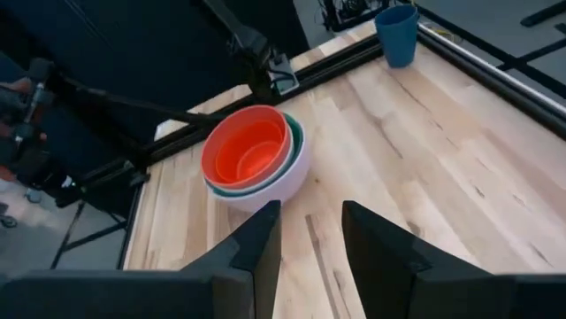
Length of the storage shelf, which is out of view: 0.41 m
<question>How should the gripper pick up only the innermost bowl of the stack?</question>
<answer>It should grasp the rim of the red-orange bowl alone and lift it straight up, leaving the outer bowls in place.</answer>
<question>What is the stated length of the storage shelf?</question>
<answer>0.41 m</answer>
<question>Not the pixel distance, the real one: how far is the blue cup at (395, 33) from the black frame rail at (508, 87)? Give it in cm.</question>
<answer>21.3 centimetres</answer>
<question>If you measured straight from pixel (8, 47) to pixel (33, 225) with a ruler, what would you get? Give it in cm.</question>
<answer>238.4 centimetres</answer>
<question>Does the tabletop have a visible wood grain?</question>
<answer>Yes, the tabletop has a visible wood grain.</answer>
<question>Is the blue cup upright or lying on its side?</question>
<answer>The blue cup is standing upright.</answer>
